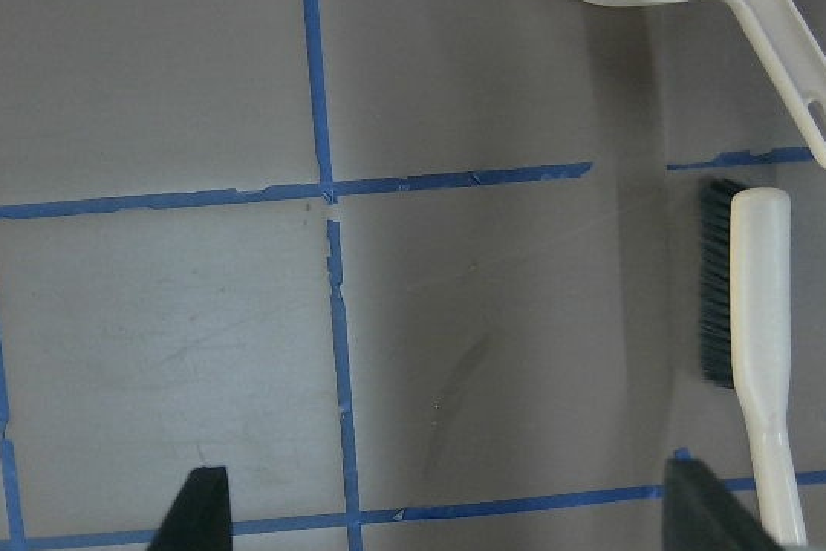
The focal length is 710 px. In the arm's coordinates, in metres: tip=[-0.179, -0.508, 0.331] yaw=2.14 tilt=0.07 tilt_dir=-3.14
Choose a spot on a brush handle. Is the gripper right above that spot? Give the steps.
Brush handle: pixel (760, 210)
Going straight down, the gripper lands at: (389, 285)
Gap right in the image ≈ 0.235 m
Gap up in the image ≈ 0.049 m
Image right, in the arm's axes = (cos(yaw), sin(yaw)) = (cos(2.14), sin(2.14)) = (-0.539, 0.842)
Image up, in the arm's axes = (-sin(yaw), cos(yaw)) = (-0.842, -0.539)
Move = gap right × image right + gap up × image up = 0.235 × (-0.539, 0.842) + 0.049 × (-0.842, -0.539) = (-0.168, 0.171) m
Goal = tip + move = (-0.179, -0.508) + (-0.168, 0.171) = (-0.347, -0.337) m
Length of the move = √((-0.168)² + 0.171²) = 0.240 m
Lined up (within 0.02 m)? 0.240 ≥ 0.02, so no
